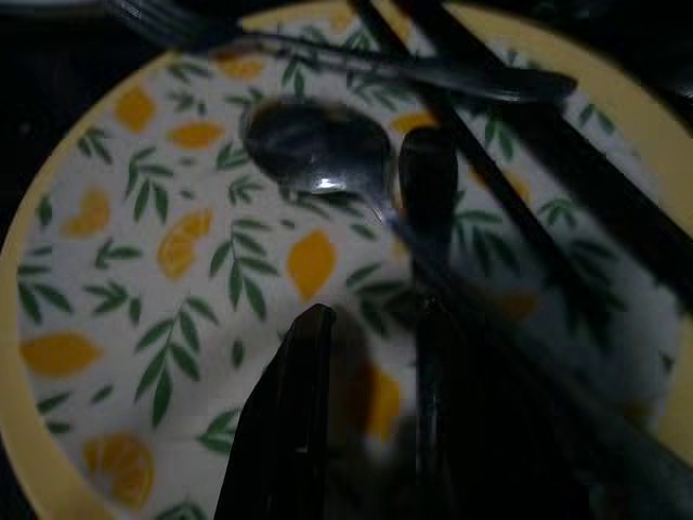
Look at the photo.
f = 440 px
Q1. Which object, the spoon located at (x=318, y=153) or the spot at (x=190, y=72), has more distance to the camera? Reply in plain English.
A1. Of the spoon located at (x=318, y=153) and the spot at (x=190, y=72), the one with the larger depth is the spot at (x=190, y=72).

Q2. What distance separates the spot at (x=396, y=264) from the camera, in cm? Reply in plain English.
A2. From the lens, the spot at (x=396, y=264) is about 12.0 cm away.

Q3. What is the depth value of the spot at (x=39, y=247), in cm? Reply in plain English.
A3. In this image, the depth of the spot at (x=39, y=247) is roughly 13.1 cm.

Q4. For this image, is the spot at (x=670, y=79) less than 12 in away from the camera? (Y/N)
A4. Y.

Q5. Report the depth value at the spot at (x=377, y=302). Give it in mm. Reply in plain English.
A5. Along the camera's viewing axis, the spot at (x=377, y=302) is 119 mm out.

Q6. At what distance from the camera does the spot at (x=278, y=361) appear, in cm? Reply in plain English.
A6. The spot at (x=278, y=361) lies at roughly 8.9 cm from the camera.

